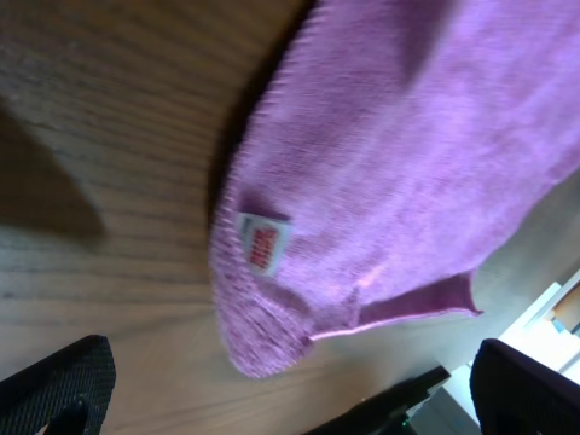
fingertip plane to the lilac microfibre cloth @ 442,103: 90 mm
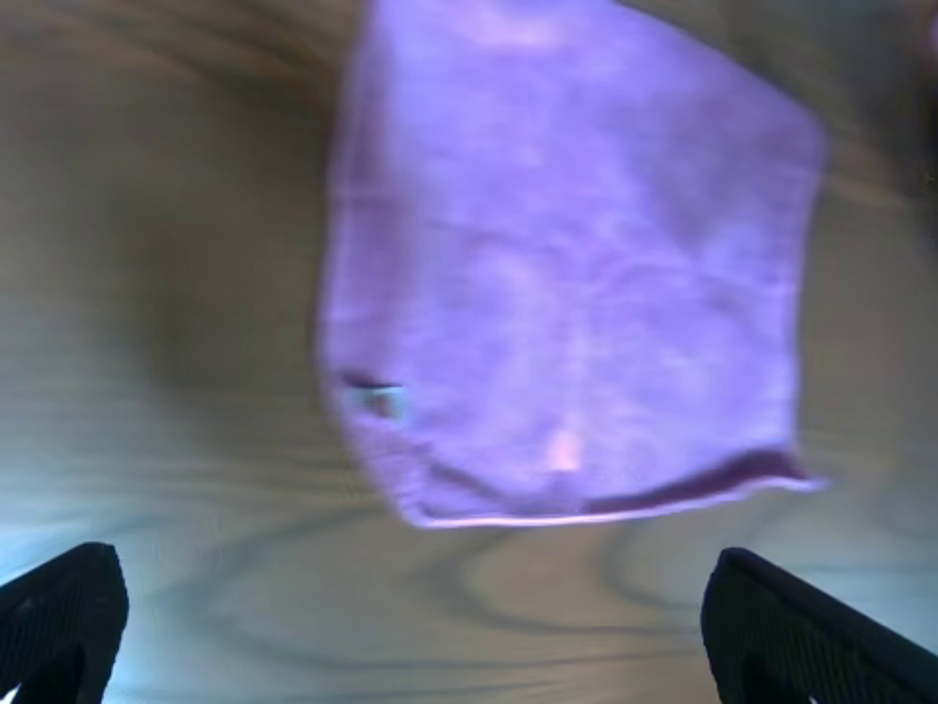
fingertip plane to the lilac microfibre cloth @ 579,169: 280 mm
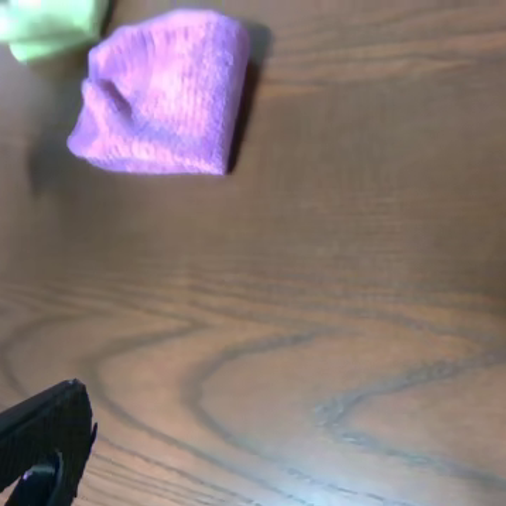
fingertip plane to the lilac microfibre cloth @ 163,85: 308 mm
